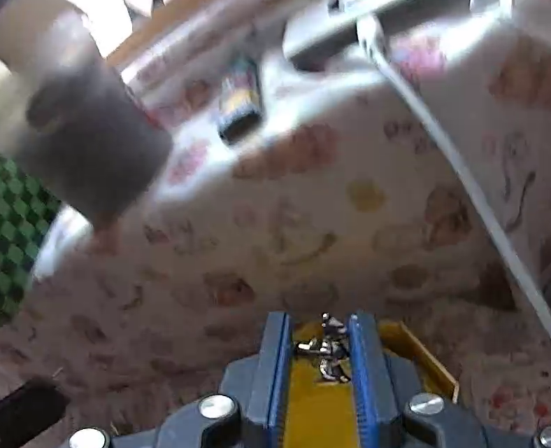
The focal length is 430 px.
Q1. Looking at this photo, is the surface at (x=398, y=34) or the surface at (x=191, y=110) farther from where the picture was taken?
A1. The surface at (x=191, y=110) is deeper.

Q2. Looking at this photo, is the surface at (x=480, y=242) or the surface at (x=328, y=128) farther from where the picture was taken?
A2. The surface at (x=480, y=242) is deeper.

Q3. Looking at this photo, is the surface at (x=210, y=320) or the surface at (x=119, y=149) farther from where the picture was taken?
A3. The surface at (x=210, y=320) is deeper.

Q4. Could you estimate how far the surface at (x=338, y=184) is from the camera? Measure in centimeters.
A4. Close to 18.6 cm.

